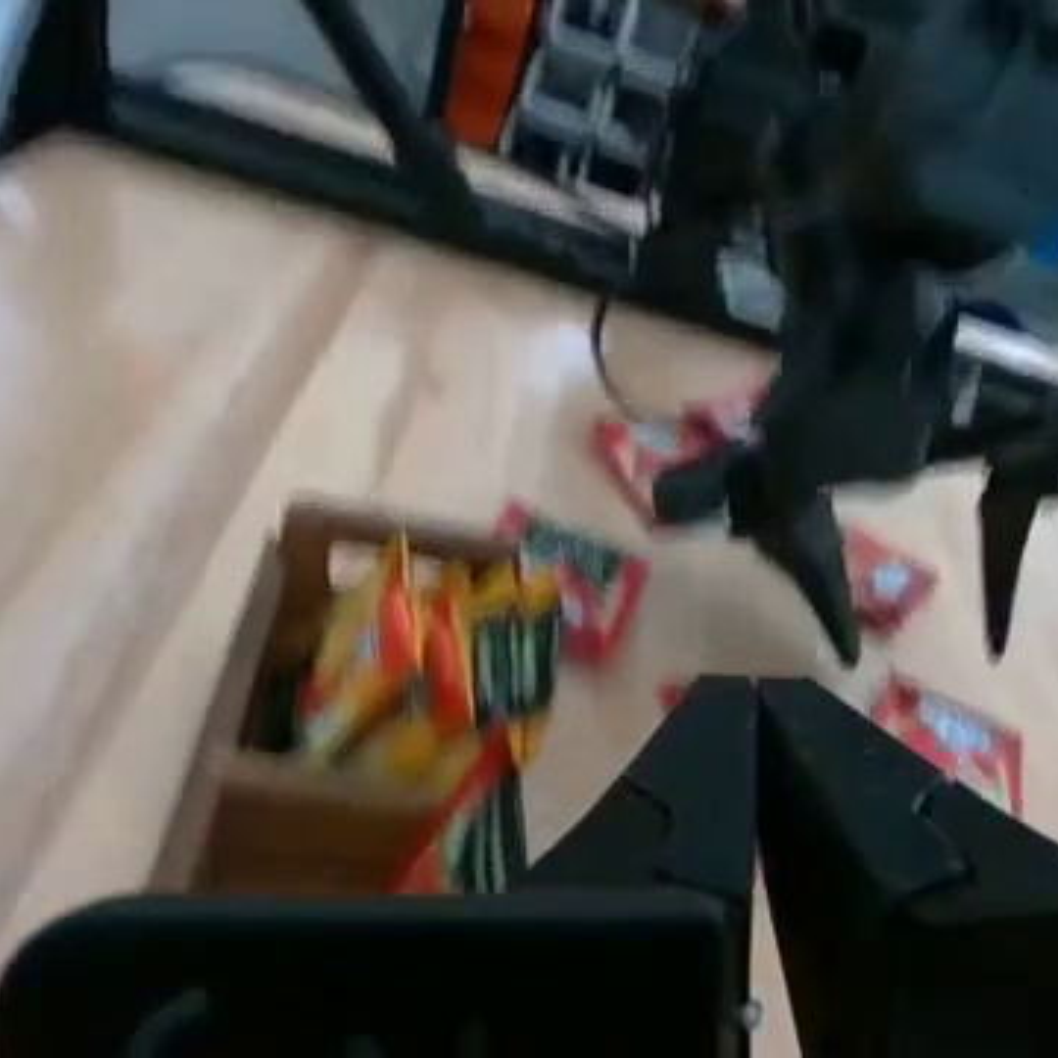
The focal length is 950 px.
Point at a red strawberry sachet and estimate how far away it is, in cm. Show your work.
Pixel: (950, 733)
Opposite edges: (879, 693), (1020, 778)
Apparent size = √((1020 − 879)² + (778 − 693)²) = 165 px
Actual size ≈ 6.5 cm
Distance from the camera = focal length × actual size / apparent size = 950 × 6.5 / 165 = 37.4 cm
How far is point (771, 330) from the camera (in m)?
0.608
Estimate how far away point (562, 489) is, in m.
0.430
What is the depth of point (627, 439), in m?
0.471
